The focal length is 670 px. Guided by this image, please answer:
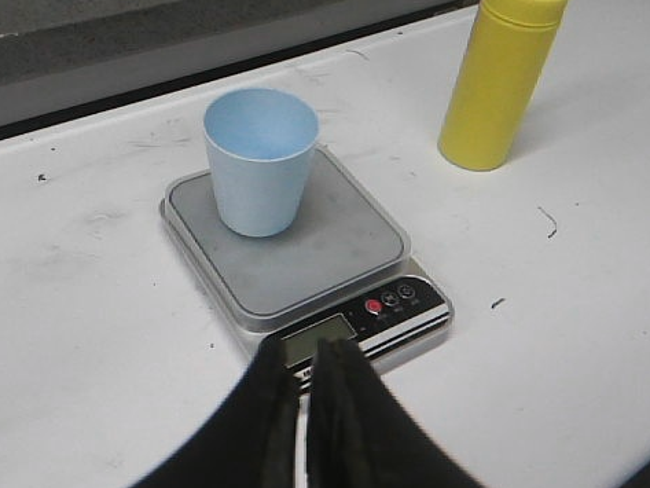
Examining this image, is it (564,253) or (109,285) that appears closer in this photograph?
(109,285)

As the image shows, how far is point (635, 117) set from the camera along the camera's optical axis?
69.6 centimetres

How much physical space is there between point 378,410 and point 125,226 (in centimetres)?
45.8

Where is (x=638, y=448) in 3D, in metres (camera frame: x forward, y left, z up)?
(0.436, -0.199, -0.130)

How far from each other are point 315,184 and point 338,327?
0.125 m

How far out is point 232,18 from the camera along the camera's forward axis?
621mm

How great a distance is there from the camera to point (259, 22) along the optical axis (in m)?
0.644

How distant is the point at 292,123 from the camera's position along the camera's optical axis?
0.455 meters

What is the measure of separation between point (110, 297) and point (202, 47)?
0.278 meters

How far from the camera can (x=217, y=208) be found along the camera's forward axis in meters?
0.475

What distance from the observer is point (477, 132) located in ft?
1.915

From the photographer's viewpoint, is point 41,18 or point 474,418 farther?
point 41,18

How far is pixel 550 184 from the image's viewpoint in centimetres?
60.9

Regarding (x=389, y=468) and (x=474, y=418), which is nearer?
(x=389, y=468)

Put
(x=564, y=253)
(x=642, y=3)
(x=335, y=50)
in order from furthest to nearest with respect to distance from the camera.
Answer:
(x=642, y=3)
(x=335, y=50)
(x=564, y=253)

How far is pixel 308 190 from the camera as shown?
513 millimetres

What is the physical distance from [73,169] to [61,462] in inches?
10.08

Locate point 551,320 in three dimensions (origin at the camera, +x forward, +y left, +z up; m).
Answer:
(0.500, -0.166, -0.056)

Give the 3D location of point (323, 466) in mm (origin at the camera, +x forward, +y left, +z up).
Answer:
(100, 0, -33)

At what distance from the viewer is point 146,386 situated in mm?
429

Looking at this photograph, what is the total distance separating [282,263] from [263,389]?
363 mm

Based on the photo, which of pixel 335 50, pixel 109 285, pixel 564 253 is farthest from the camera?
pixel 335 50

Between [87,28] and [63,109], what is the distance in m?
0.085
